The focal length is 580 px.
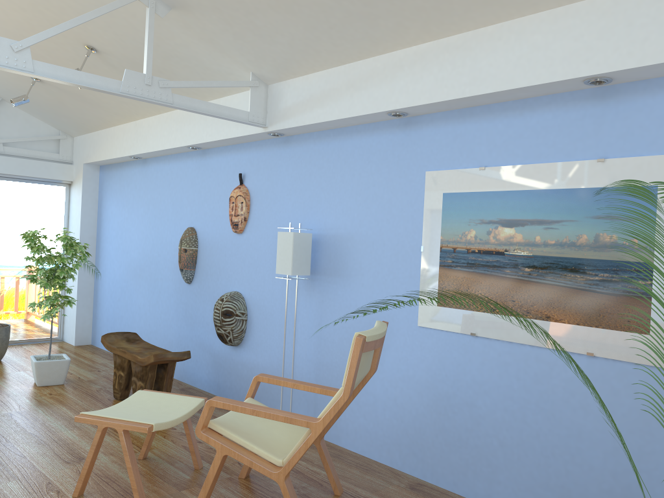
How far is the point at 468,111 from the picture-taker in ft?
10.8

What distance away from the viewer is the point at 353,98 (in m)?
3.67

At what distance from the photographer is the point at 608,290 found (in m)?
2.70

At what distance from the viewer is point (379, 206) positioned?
12.3ft

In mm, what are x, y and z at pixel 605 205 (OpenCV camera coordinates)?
(1293, -207, 2719)

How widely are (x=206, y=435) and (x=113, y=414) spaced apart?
658 mm

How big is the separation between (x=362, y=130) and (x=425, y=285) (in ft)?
3.81

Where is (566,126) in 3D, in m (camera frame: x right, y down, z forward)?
(1.17, -0.61, 2.87)

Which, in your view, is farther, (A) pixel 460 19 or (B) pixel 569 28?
(A) pixel 460 19

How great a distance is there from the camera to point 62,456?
3510 millimetres

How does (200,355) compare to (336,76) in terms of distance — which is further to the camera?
(200,355)

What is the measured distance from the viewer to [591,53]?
260cm

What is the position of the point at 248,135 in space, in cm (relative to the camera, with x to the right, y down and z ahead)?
(-65, -89, 450)

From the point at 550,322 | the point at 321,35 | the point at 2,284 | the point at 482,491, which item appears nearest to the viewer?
the point at 550,322

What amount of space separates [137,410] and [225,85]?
225 centimetres

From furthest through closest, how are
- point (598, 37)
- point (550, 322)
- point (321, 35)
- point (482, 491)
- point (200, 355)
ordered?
point (200, 355), point (321, 35), point (482, 491), point (550, 322), point (598, 37)

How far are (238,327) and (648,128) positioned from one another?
329cm

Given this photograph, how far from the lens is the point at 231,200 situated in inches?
193

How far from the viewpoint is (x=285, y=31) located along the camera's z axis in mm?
3597

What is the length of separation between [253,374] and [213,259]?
3.73 ft

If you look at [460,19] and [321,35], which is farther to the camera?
[321,35]

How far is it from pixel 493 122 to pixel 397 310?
127cm

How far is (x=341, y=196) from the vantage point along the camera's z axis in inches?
158
